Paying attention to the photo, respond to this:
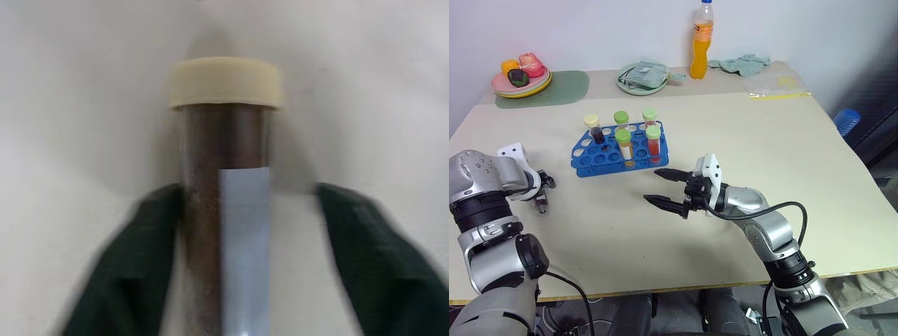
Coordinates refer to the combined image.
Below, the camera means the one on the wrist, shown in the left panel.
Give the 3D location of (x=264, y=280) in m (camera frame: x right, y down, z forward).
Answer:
(0.013, 0.037, 0.091)

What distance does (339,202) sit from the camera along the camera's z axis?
0.084 meters

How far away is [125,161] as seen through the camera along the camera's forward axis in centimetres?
10.1

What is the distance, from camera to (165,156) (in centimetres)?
10.0

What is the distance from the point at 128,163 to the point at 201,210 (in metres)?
0.035

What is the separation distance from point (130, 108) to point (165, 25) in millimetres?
31

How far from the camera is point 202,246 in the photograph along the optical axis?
3.40 inches

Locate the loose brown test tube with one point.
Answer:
(224, 210)

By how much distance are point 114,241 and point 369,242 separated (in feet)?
0.208

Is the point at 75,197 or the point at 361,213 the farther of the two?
the point at 75,197

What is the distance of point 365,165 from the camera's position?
103 mm

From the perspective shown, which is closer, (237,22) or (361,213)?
(361,213)

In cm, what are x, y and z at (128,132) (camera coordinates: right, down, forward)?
(-3.4, -1.3, 10.0)

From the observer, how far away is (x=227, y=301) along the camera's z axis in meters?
0.086

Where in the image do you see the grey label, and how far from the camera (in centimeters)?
(244, 245), 8.5 centimeters

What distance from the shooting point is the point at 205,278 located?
0.286ft

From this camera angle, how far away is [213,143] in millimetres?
81
